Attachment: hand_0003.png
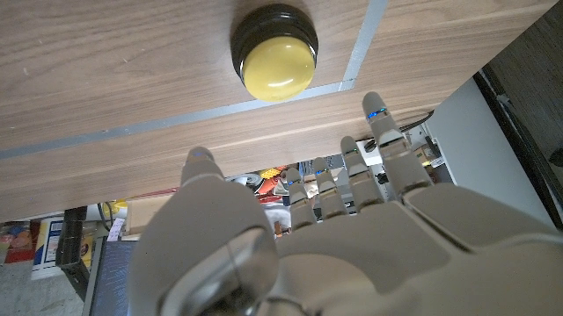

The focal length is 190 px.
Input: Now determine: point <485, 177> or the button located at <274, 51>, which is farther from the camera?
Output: point <485, 177>
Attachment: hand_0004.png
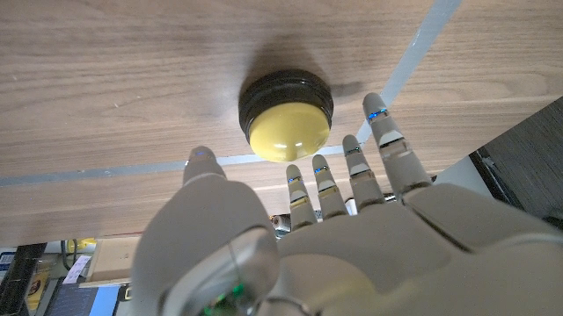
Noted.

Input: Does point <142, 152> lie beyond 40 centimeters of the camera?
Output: No.
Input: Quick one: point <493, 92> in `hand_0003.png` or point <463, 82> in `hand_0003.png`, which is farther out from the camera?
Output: point <493, 92> in `hand_0003.png`
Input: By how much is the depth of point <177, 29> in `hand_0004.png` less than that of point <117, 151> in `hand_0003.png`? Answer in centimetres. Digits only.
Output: 19.4
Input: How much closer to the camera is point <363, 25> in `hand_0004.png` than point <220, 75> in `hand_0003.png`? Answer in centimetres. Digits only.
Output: 8.8
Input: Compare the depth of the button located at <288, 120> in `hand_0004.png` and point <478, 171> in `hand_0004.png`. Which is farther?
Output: point <478, 171> in `hand_0004.png`
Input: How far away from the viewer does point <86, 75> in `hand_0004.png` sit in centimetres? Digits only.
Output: 13.3
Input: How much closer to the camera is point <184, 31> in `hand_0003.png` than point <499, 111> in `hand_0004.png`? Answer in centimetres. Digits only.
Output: 6.2
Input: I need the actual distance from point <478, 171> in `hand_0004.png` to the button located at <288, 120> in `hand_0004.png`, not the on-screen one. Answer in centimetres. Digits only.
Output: 186.6
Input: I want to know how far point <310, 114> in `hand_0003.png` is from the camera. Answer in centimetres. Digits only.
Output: 32.2
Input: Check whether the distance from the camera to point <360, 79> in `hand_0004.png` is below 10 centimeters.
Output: No.
